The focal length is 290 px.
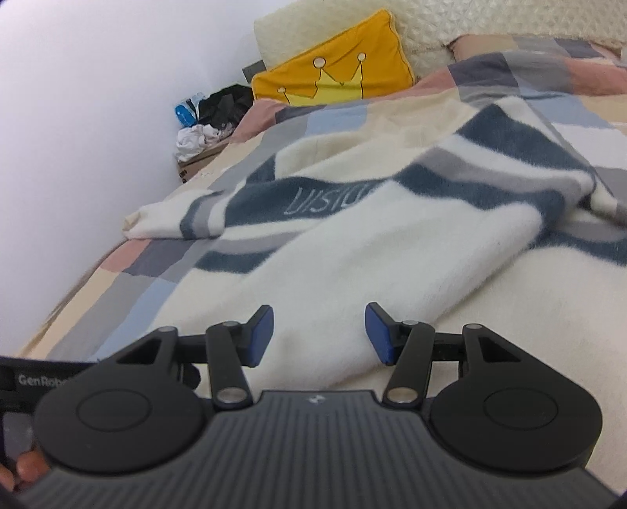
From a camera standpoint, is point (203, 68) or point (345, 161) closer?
point (345, 161)

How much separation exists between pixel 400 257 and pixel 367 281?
0.027 metres

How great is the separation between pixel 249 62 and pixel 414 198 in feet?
4.525

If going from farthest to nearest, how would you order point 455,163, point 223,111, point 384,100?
point 223,111, point 384,100, point 455,163

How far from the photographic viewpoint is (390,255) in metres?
0.191

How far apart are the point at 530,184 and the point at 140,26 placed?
66.67 inches

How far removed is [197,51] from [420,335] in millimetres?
1770

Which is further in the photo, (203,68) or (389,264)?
(203,68)

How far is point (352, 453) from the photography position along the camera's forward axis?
0.041 meters

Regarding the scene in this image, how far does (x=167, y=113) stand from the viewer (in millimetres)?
1201

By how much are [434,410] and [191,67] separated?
1.727 metres

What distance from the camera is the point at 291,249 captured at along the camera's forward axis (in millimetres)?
232

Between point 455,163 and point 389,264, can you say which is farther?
point 455,163

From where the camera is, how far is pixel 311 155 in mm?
435

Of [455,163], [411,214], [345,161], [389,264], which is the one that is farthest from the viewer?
[345,161]

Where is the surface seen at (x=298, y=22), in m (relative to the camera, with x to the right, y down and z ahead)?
(-0.086, -0.887, 0.925)

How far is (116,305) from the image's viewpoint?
0.357 m

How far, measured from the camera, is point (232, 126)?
1.197m

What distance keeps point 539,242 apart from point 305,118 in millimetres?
735

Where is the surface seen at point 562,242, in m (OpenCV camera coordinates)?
(0.160, 0.001, 0.142)

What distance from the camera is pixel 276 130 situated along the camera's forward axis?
808 mm

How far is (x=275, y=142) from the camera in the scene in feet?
2.488

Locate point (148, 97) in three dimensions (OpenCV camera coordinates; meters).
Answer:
(-0.835, -0.704, 1.102)
